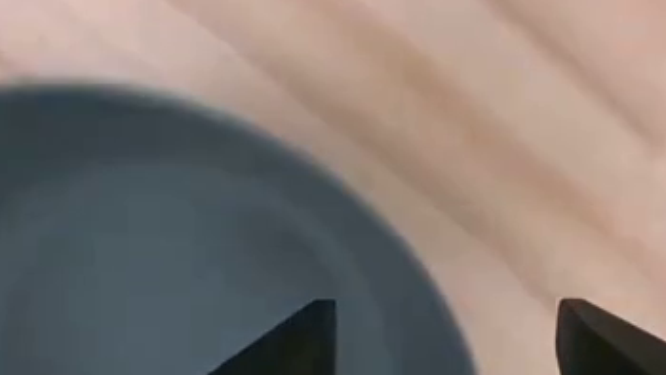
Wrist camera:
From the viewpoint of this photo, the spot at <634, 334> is 86 mm away.
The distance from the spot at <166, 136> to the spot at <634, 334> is 130 mm.
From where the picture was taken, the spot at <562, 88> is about 170 mm away.
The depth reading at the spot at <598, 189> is 172 mm.
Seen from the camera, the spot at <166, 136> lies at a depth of 174 mm.
